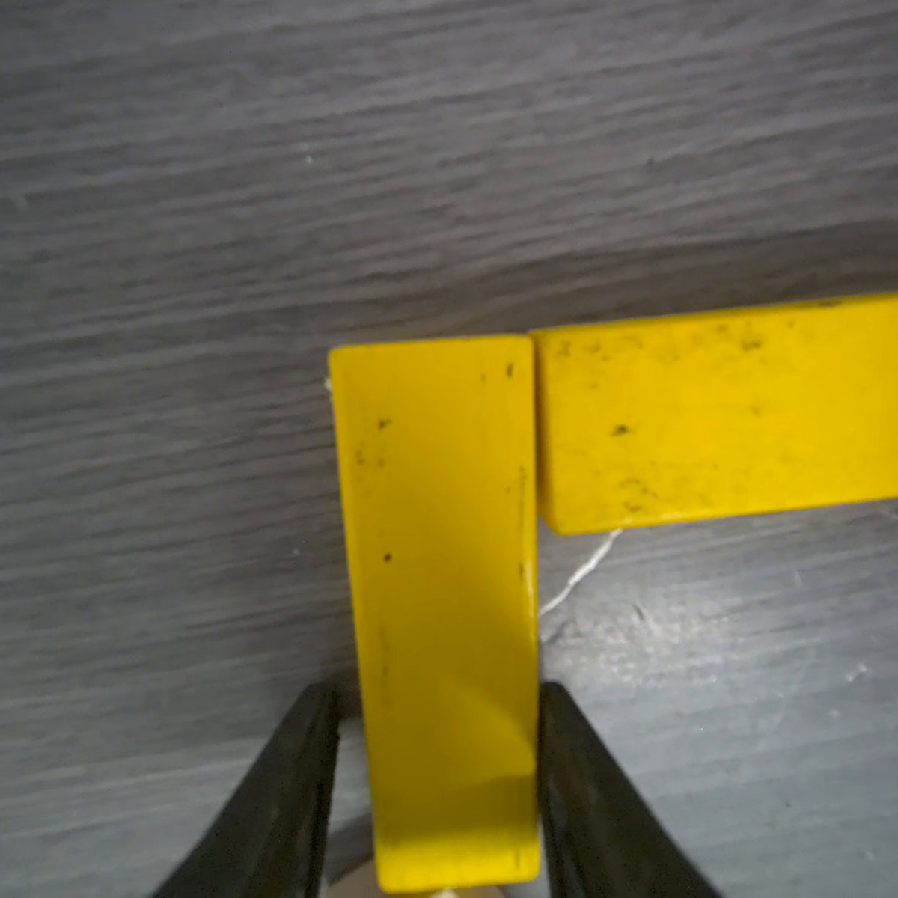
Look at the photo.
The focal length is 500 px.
What's the fingertip-to-target distance if the target is the side yellow block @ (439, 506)?

About 1.9 in.

